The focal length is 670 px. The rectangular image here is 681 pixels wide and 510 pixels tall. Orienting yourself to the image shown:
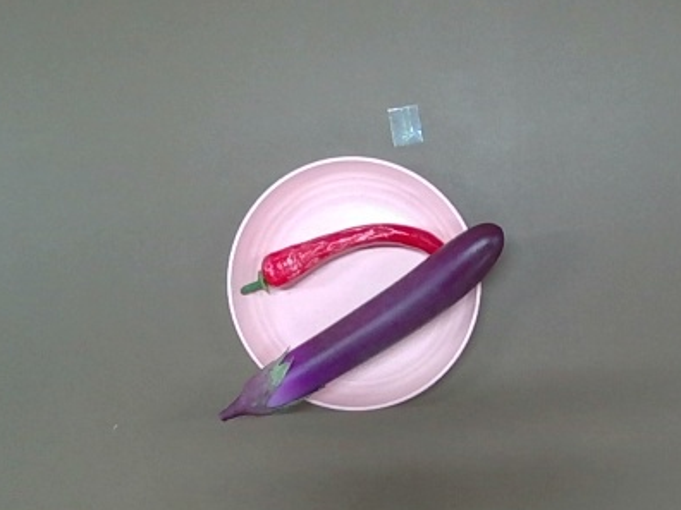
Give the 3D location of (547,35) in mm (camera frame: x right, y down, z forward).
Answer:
(162, -171, 518)

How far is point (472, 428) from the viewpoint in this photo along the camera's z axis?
528 mm

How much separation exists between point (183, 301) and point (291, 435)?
0.143 metres

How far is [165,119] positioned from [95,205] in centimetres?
9.2

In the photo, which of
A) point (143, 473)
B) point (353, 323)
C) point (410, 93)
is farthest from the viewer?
point (143, 473)

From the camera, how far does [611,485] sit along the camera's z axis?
1.669 feet

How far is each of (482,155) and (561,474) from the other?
268mm

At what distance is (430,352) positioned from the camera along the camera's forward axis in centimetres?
52.3

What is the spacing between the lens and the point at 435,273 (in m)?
0.488

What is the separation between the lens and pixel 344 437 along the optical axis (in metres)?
0.547

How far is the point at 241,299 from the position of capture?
0.546 meters

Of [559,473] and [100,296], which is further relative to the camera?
[100,296]

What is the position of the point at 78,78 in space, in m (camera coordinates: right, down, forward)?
(-0.209, -0.141, 0.582)

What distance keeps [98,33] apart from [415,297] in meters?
0.334

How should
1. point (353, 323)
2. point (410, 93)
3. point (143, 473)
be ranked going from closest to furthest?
point (353, 323), point (410, 93), point (143, 473)

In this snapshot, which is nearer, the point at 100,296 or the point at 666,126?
the point at 666,126

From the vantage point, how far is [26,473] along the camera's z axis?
594mm

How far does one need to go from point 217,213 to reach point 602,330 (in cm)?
32.6

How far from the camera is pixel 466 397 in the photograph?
0.529 meters

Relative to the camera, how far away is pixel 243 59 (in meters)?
0.559

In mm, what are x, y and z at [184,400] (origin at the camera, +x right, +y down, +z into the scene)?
(-129, 123, 570)

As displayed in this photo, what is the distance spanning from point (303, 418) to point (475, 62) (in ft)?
1.045
